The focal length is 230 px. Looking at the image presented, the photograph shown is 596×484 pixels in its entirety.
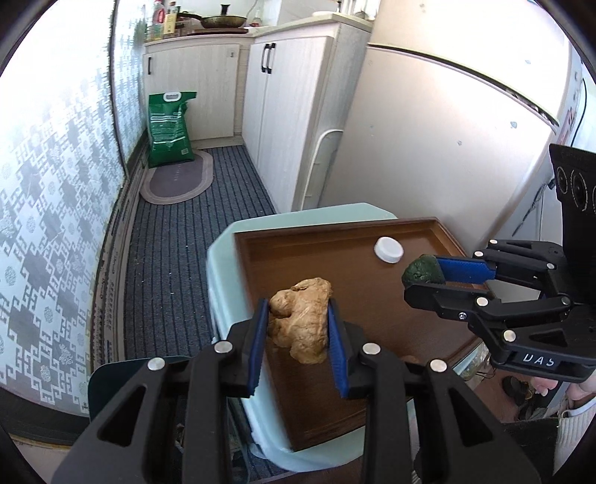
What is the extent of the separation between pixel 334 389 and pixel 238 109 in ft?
4.593

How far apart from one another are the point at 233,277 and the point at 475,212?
0.318m

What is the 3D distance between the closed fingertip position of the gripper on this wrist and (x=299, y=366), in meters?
0.051

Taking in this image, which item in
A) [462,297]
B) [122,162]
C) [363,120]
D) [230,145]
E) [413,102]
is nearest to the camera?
[462,297]

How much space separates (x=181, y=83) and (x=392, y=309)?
1.353 m

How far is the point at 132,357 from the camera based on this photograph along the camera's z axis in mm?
448

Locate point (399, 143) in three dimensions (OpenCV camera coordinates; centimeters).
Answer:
(18.4, -18.2, 34.6)

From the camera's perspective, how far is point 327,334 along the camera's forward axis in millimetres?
104

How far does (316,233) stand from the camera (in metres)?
0.223

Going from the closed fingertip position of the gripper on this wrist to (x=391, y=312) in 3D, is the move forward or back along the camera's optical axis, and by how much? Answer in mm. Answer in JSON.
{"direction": "forward", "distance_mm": 56}

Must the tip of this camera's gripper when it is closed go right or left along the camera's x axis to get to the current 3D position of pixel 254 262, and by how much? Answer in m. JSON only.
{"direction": "left", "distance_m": 0.036}

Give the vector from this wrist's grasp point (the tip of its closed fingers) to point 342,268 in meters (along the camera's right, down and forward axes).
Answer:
(0.044, -0.014, 0.082)

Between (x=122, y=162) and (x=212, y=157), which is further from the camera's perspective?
(x=212, y=157)

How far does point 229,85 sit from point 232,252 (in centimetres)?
123.7

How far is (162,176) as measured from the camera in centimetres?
99.2

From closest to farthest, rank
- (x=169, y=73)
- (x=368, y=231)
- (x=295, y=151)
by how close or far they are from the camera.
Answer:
(x=368, y=231), (x=295, y=151), (x=169, y=73)

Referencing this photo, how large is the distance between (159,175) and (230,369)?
121.5cm

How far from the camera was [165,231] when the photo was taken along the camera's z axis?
76.4 cm

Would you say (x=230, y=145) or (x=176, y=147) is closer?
(x=176, y=147)

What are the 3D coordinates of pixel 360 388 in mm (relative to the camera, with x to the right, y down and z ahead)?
(22, 48, 65)

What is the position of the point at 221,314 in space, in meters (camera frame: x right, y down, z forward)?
(-0.067, 0.061, 0.192)

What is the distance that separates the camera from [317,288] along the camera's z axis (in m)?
0.120

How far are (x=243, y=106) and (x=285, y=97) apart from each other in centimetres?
71.2

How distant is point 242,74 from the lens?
3.202 feet

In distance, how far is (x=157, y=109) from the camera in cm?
89.2

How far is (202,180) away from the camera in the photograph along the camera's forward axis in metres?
1.015
